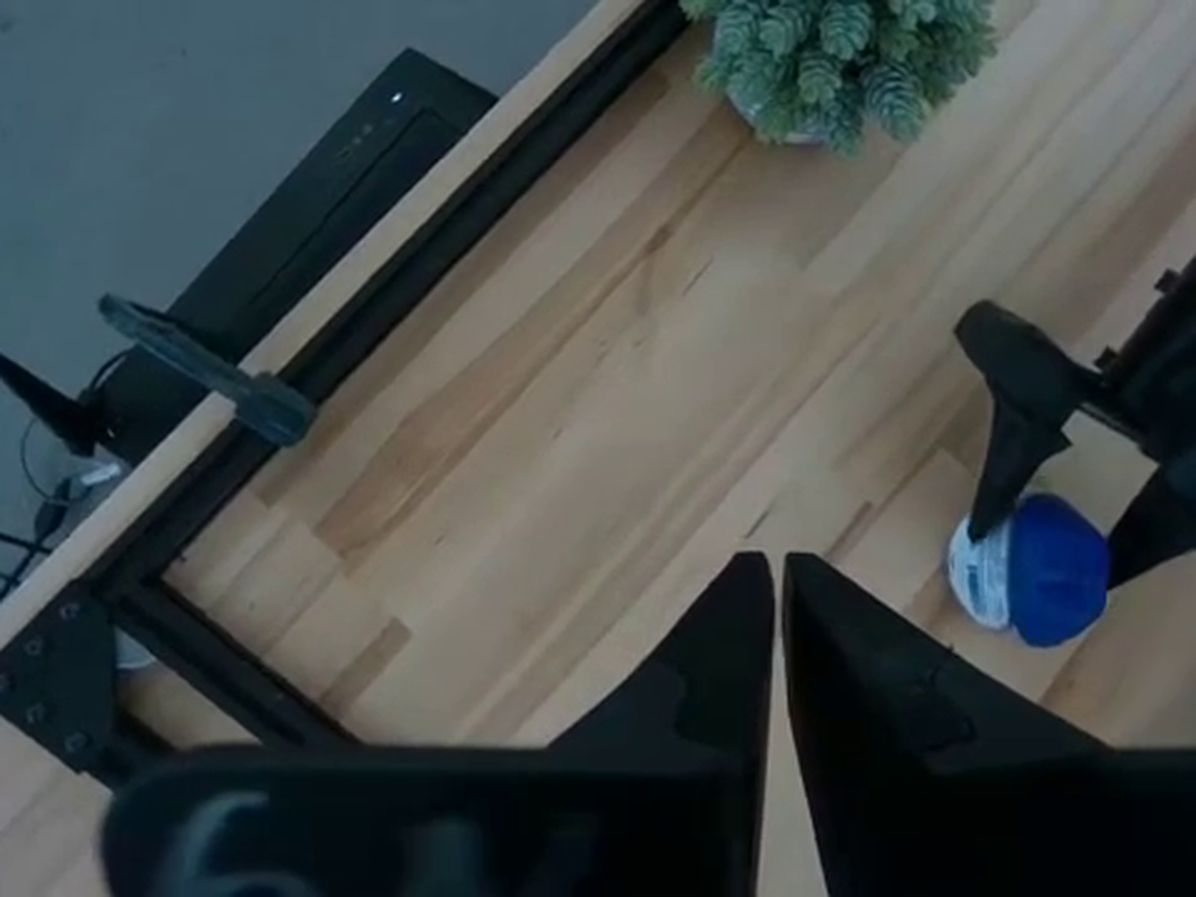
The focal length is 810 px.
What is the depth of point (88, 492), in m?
1.133
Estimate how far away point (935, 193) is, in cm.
44.8
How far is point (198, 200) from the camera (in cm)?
116.6
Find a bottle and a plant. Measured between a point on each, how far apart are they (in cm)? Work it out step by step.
Bottle: pixel (1025, 574), depth ≈ 37.1 cm
Plant: pixel (821, 63), depth ≈ 33.1 cm
Offset in the image plane ≈ 23.8 cm
Depth offset = 37.1 - 33.1 = 4.0 cm
Distance = √(offset in the image plane² + depth offset²) = √(23.8² + 4.0²) = 24.1 cm
